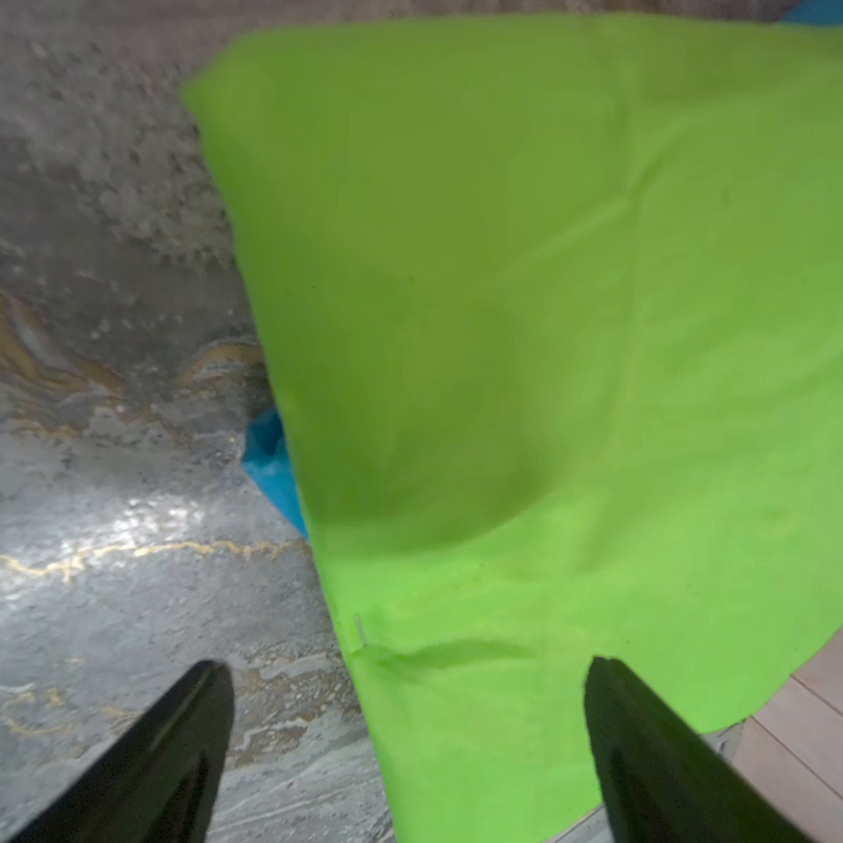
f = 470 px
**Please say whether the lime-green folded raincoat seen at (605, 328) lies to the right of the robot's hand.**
yes

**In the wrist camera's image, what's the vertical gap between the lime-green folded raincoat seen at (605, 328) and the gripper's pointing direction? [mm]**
up by 63

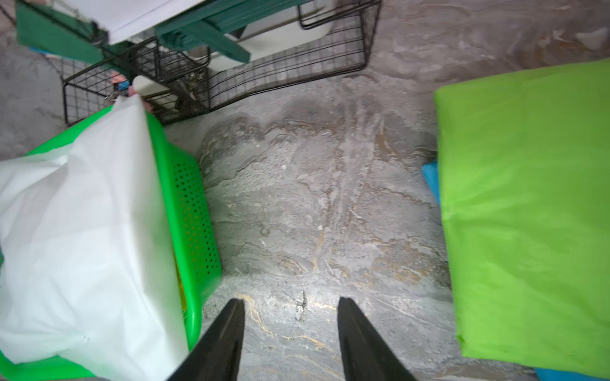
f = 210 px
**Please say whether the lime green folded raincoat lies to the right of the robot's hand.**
yes

